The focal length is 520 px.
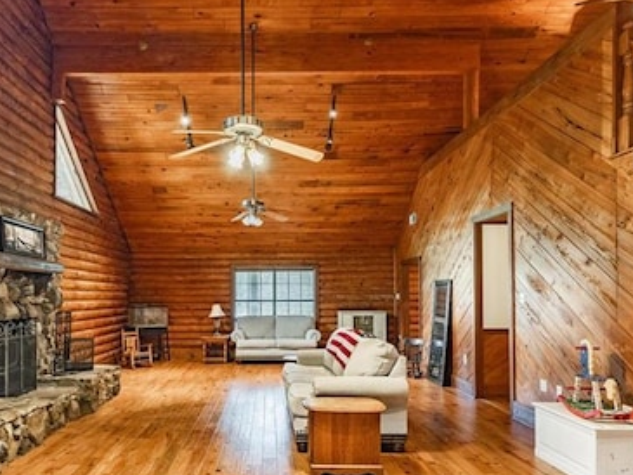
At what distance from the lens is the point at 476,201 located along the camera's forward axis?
21.8ft

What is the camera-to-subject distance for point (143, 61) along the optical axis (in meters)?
6.91

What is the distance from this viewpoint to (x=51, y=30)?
6.67m

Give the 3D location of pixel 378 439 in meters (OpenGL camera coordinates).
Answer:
(0.43, -1.42, -3.60)

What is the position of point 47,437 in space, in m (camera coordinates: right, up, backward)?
(-2.39, -1.78, -4.29)

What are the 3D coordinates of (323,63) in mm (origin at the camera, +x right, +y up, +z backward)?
(57, 2240, -7081)

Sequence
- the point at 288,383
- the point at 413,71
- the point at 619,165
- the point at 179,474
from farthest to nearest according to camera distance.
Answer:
the point at 413,71 → the point at 288,383 → the point at 619,165 → the point at 179,474

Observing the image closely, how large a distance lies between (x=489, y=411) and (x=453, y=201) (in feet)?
9.62

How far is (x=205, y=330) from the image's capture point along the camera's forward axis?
10.7 meters

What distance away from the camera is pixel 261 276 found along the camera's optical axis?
11.2 meters

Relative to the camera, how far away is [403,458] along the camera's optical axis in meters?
4.03

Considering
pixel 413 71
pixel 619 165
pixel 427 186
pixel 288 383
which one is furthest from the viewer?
pixel 427 186

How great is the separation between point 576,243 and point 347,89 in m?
4.36

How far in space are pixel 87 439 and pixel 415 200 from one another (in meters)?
6.91

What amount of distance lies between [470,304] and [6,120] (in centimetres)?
577

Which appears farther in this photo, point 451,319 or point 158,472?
point 451,319

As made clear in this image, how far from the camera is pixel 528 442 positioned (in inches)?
178

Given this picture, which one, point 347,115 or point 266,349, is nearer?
point 347,115

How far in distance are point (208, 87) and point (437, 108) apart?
3.43m

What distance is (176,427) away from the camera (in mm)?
4810

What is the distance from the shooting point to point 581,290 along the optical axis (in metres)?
4.45

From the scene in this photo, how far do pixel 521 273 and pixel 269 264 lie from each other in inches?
248
